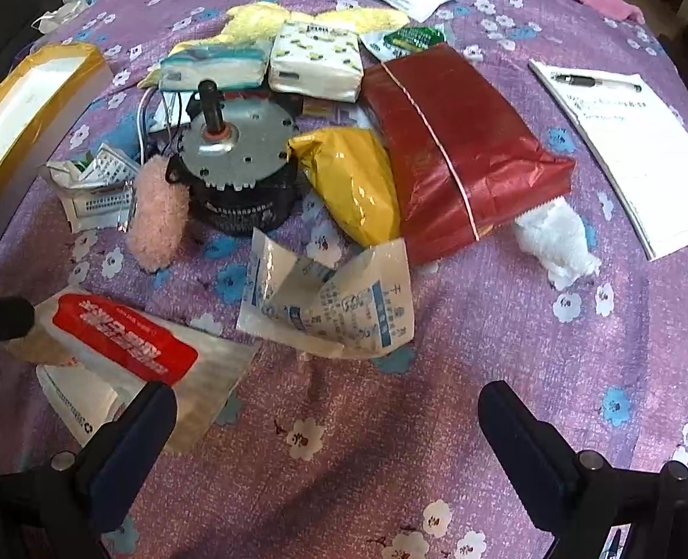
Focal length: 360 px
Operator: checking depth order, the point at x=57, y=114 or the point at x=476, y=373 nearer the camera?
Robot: Comparing the point at x=57, y=114 with the point at x=476, y=373, the nearer to the camera is the point at x=476, y=373.
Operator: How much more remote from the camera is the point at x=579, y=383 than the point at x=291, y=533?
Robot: The point at x=579, y=383 sits deeper in the scene than the point at x=291, y=533, by 2.2 cm.
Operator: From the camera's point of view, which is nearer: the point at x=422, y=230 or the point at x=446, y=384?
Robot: Comparing how far the point at x=422, y=230 and the point at x=446, y=384 are from the camera, the nearer is the point at x=422, y=230.
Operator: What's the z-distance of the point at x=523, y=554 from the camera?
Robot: From where the picture was taken, the point at x=523, y=554 is about 13.0 cm away.
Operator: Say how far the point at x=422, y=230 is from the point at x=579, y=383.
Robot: The actual distance between the point at x=422, y=230 and the point at x=579, y=383 is close to 12.4 cm.
